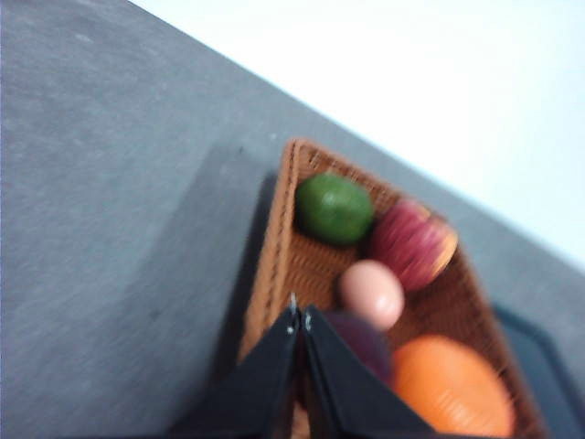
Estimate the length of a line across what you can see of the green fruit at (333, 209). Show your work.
True size ≈ 6.1 cm
Opposite edges: (322, 242), (345, 176)
Size in the image = √((345 − 322)² + (242 − 176)²) = 70 px
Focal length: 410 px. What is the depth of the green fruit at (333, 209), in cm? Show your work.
Depth = focal length × true size / size in the image = 410 × 6.1 / 70 = 35.7 cm
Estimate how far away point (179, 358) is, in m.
0.23
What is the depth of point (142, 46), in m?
0.54
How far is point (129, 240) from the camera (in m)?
0.28
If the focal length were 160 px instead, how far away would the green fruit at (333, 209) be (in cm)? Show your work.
Depth = focal length × true size / size in the image = 160 × 6.1 / 70 = 13.9 cm
